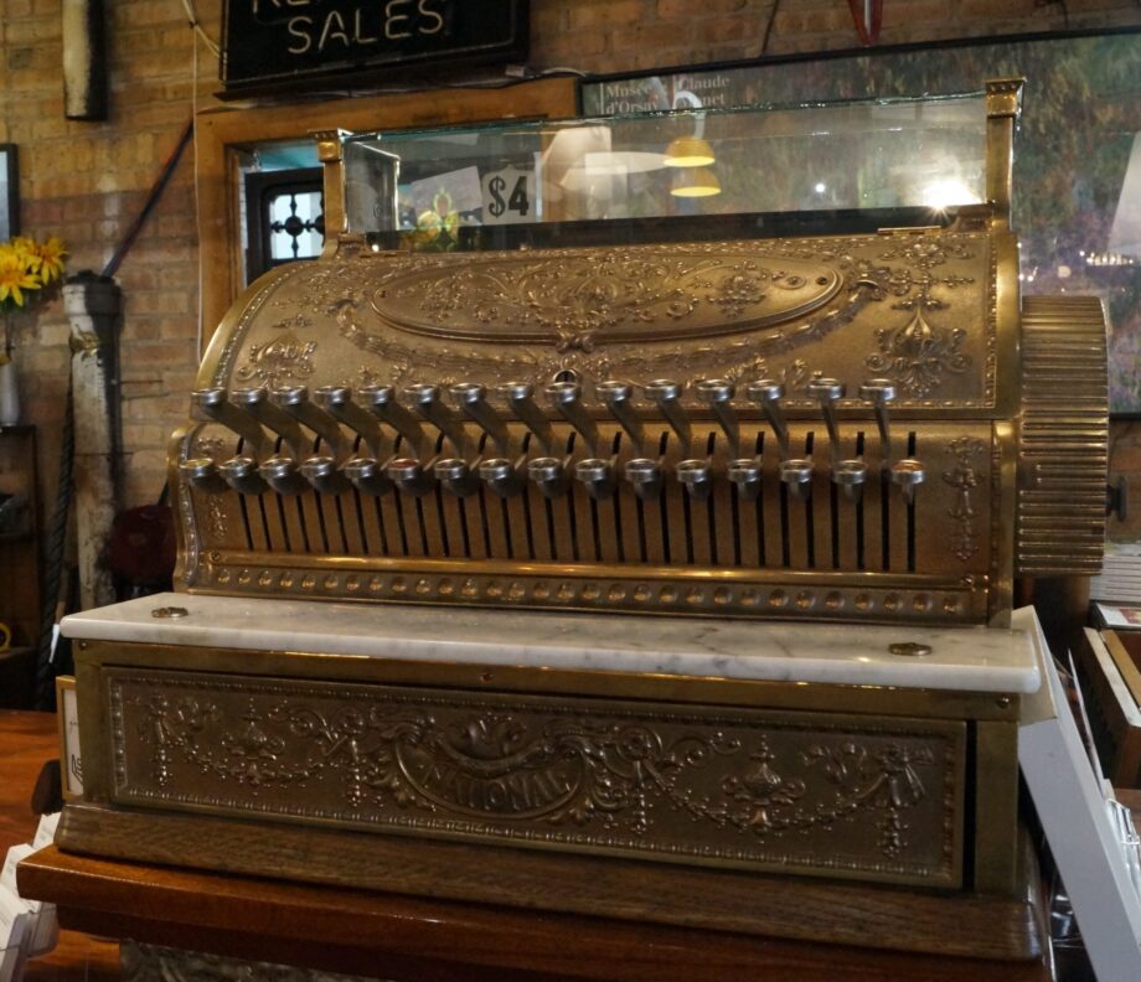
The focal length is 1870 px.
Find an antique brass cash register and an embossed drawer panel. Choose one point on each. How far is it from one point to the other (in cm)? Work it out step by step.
Antique brass cash register: at (624, 535), depth ≈ 116.4 cm
Embossed drawer panel: at (551, 774), depth ≈ 109.5 cm
Difference in the image plane ≈ 14.6 cm
Depth difference = 116.4 - 109.5 = 6.9 cm
Straight-line distance = √(difference in the image plane² + depth difference²) = √(14.6² + 6.9²) = 16.1 cm
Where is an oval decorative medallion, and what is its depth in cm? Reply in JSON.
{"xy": [603, 295], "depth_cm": 124.5}
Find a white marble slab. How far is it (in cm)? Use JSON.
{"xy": [584, 639], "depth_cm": 109.2}
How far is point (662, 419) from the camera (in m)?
1.169
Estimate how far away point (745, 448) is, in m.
1.140
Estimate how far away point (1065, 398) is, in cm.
111.8
